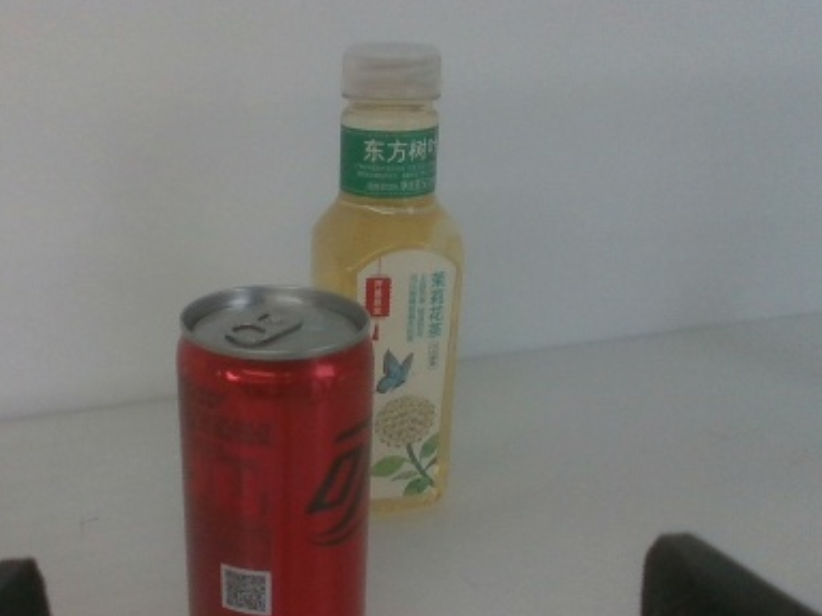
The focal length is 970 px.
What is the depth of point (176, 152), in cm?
51.5
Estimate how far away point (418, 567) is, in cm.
44.9
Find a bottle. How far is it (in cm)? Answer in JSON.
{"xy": [386, 234], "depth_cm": 39.6}
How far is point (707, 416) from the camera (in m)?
0.60
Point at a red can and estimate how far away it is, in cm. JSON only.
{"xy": [275, 351], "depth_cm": 25.2}
